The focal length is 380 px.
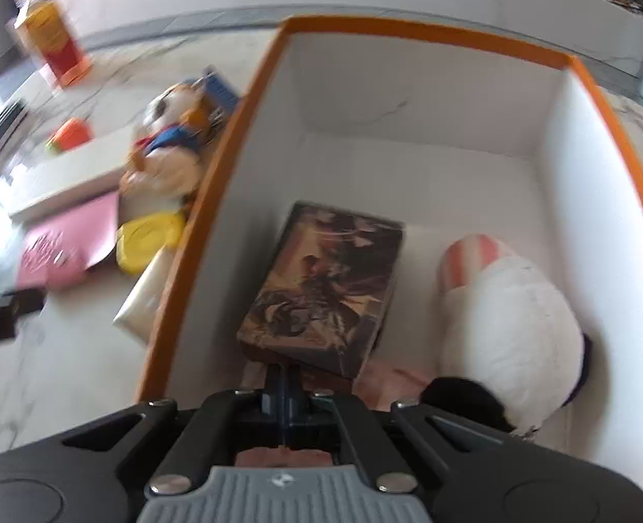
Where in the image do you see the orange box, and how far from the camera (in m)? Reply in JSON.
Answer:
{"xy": [423, 31], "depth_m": 0.223}

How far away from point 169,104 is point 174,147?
0.044m

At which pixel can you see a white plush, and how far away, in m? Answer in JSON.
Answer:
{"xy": [507, 327], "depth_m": 0.157}

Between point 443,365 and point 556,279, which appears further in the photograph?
point 556,279

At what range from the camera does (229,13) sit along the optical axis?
1393 mm

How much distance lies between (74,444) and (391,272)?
154 mm

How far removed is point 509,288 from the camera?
16.9 centimetres

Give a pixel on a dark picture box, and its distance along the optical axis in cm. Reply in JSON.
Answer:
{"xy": [327, 289], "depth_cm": 18.1}

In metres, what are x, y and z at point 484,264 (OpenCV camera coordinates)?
(0.084, 0.001, 0.187)

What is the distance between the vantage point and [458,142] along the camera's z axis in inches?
11.76

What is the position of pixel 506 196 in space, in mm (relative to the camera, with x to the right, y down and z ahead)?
(148, -52, 278)

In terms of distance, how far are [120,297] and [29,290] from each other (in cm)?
7.8

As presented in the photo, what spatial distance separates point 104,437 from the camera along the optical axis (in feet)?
0.219

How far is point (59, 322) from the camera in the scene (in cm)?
24.4

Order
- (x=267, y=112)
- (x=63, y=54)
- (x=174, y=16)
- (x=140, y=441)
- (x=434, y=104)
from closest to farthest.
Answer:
(x=140, y=441), (x=267, y=112), (x=434, y=104), (x=63, y=54), (x=174, y=16)

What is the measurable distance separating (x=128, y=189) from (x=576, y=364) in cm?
31.6

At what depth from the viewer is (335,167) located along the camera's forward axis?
298 mm

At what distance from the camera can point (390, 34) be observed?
9.05 inches

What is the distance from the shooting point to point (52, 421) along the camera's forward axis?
0.204 m

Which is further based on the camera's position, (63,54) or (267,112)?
(63,54)
